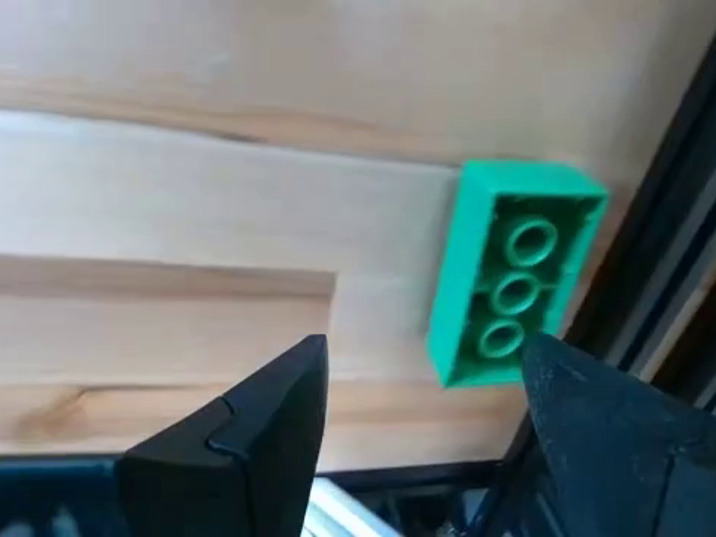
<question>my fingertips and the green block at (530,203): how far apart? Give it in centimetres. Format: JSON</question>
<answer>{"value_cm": 4.3}</answer>
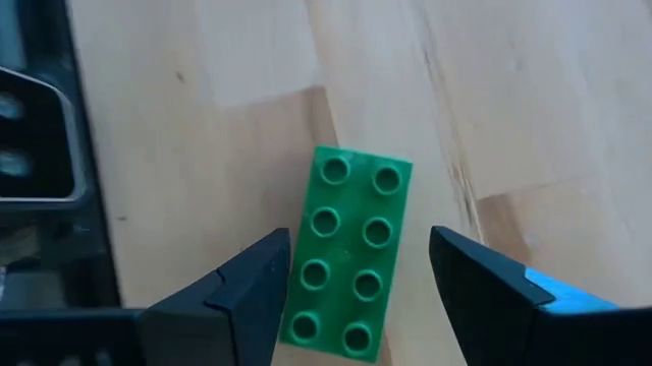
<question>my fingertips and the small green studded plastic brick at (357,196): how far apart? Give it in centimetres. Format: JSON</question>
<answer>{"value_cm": 1.6}</answer>
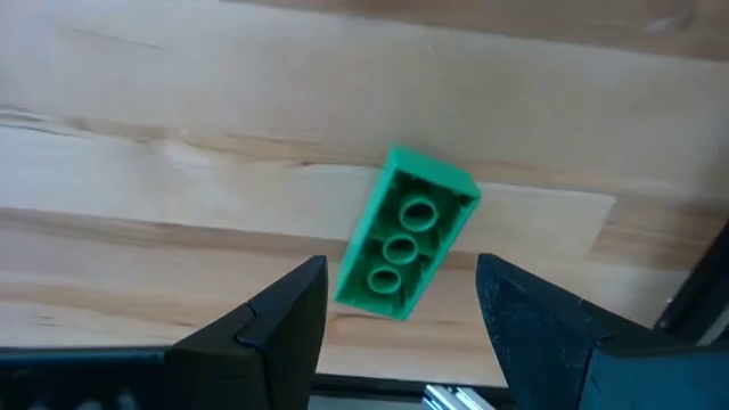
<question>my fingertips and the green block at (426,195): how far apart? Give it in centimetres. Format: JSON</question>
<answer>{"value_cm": 3.2}</answer>
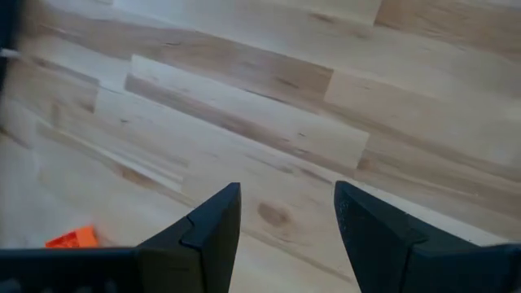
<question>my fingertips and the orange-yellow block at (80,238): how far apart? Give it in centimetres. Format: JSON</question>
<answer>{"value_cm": 34.6}</answer>
